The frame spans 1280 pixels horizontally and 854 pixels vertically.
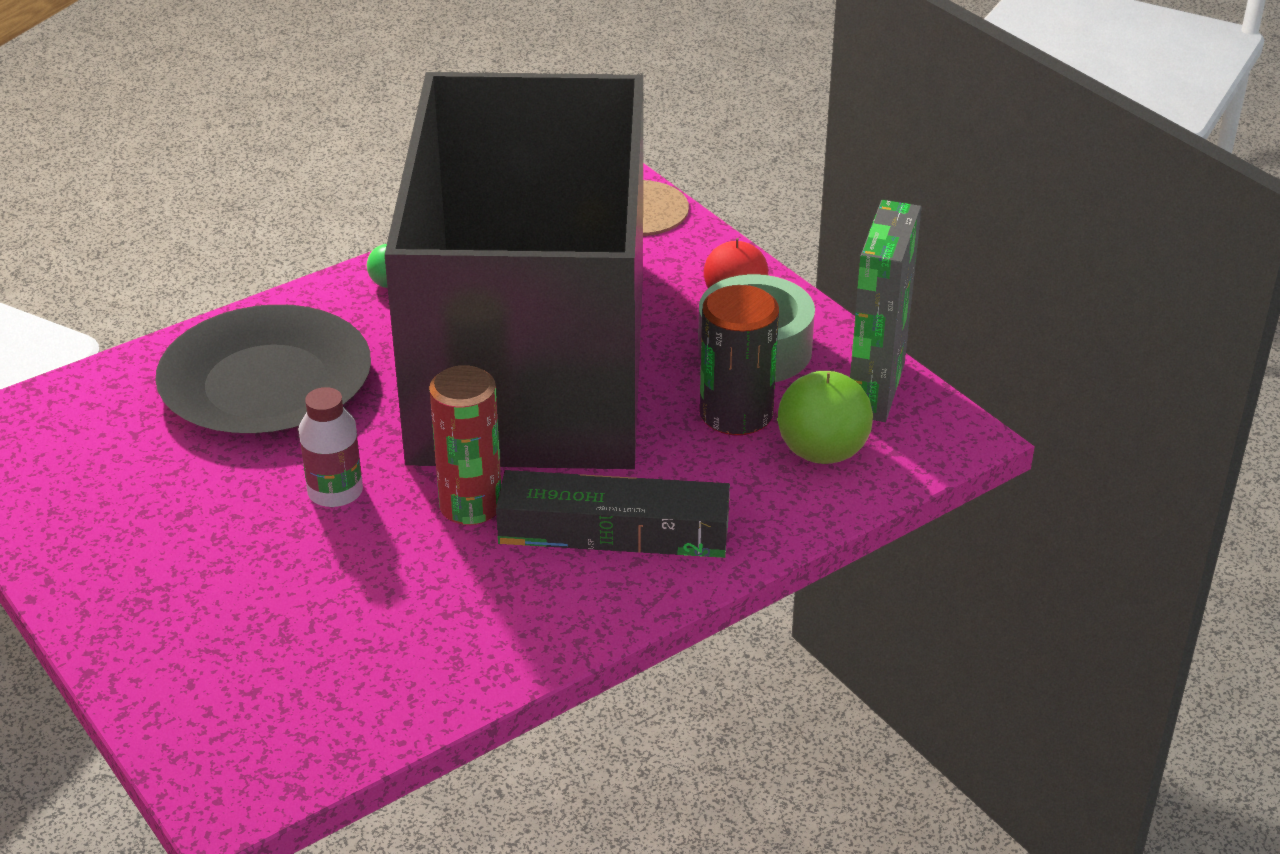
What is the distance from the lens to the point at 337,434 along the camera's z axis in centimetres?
161.5

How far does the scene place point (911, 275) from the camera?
1728 mm

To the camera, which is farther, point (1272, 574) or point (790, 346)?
point (1272, 574)

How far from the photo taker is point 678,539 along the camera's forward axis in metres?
1.598

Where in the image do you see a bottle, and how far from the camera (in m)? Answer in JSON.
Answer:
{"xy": [330, 450], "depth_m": 1.618}

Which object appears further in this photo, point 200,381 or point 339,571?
point 200,381

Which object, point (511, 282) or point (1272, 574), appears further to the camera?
point (1272, 574)

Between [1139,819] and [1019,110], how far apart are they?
85.6 centimetres

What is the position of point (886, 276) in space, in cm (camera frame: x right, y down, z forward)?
(20.8, -12.7, 165.0)

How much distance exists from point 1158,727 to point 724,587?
828 mm

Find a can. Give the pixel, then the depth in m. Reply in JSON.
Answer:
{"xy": [738, 359], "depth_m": 1.674}

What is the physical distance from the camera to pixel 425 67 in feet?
13.552

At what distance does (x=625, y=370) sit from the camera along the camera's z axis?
1.628 metres

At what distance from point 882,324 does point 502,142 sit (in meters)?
0.409

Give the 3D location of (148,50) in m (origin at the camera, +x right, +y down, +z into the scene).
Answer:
(-1.053, -0.807, 4.188)

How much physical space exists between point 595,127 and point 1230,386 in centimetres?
66.7

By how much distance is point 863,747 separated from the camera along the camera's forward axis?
2.651m

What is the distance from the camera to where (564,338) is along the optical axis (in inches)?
63.33

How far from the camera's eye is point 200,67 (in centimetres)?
413.0
